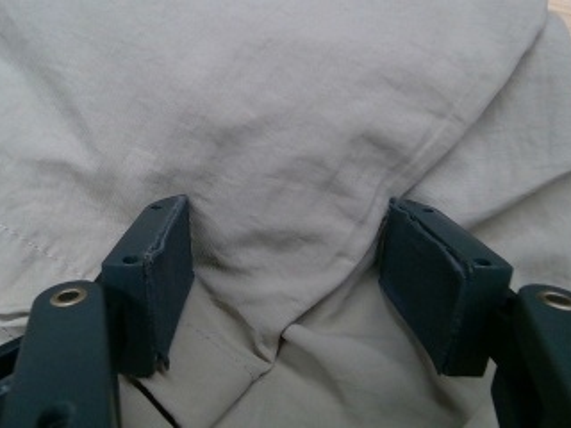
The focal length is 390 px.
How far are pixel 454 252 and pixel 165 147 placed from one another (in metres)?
0.08

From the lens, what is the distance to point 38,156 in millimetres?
111

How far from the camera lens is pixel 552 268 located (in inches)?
3.88

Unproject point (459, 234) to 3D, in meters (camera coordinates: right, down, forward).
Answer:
(0.035, 0.004, 0.082)

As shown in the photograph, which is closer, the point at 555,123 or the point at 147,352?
the point at 147,352

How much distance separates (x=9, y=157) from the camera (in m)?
0.11

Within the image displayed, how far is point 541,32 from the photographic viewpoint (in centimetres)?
12.2

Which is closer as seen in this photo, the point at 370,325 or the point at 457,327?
the point at 457,327

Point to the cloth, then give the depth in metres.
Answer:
(236, 107), 0.105 metres

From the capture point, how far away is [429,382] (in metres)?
0.09

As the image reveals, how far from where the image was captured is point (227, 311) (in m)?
0.10

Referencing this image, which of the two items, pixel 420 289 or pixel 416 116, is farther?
pixel 416 116

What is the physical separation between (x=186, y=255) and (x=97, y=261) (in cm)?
2.8

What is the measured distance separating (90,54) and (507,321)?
12.9cm

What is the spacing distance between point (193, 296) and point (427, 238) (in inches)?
2.33

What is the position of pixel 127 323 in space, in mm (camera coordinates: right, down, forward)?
(-29, 20, 70)

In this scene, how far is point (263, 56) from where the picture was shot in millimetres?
110

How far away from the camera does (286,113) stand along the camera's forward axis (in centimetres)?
10.5
